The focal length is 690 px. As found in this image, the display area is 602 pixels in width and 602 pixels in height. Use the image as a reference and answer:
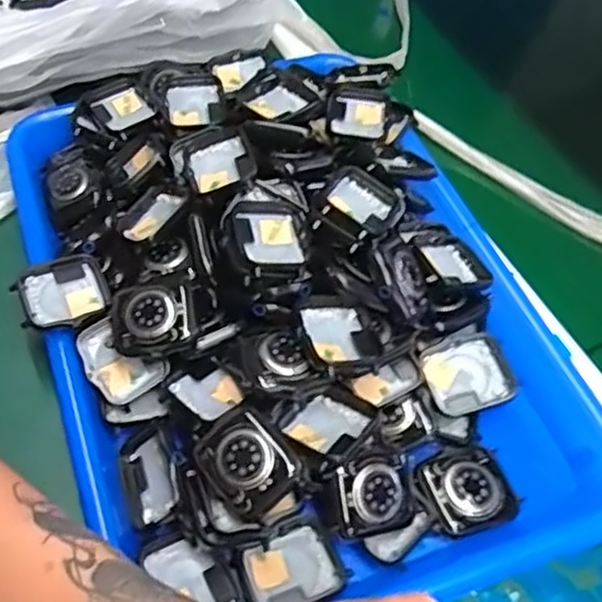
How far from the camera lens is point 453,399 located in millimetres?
367

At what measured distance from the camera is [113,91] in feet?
1.374

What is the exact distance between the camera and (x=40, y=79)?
42.6 centimetres

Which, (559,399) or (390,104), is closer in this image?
(559,399)

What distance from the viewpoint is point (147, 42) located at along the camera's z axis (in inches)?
17.39

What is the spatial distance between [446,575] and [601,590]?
3.22 inches

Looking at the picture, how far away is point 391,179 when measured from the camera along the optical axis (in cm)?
39.9

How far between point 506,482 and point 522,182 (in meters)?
0.206

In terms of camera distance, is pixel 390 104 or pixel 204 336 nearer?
pixel 204 336

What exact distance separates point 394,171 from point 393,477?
17.0cm

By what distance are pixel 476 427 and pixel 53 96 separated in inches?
13.16

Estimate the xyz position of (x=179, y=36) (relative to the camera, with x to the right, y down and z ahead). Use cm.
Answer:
(-8.3, -18.1, 44.9)

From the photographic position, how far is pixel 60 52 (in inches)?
16.30

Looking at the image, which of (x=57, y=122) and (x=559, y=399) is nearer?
(x=559, y=399)

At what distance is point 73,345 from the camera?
33.6cm

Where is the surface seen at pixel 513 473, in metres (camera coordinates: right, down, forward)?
(0.102, 0.083, 0.363)

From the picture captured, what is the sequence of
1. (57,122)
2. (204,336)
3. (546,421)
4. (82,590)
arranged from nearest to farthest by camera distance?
(82,590) → (204,336) → (546,421) → (57,122)

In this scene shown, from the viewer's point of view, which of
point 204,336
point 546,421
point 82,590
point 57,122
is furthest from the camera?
point 57,122

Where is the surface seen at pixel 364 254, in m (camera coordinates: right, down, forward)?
(0.031, -0.024, 0.350)

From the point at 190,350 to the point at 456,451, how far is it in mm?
140

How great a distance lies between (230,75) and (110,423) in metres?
0.235

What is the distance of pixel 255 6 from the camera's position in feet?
1.507

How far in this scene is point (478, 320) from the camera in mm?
385
